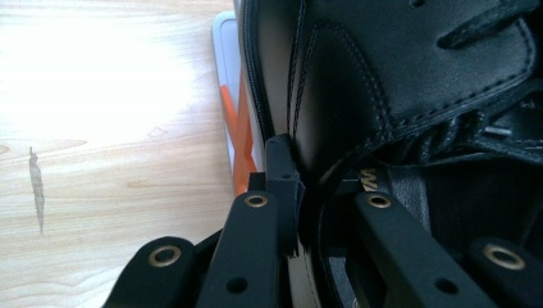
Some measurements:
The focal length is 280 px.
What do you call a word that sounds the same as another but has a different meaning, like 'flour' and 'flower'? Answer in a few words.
A homophone

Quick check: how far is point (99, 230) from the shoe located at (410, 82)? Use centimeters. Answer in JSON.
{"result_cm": 35.3}

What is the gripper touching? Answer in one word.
Shoe

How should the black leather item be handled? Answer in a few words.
Grip gently to avoid scuffing it

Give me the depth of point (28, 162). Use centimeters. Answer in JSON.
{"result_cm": 29.2}

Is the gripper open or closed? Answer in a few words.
Mostly closed, with a small gap

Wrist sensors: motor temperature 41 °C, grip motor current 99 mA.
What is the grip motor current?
The grip motor current is 99 mA.

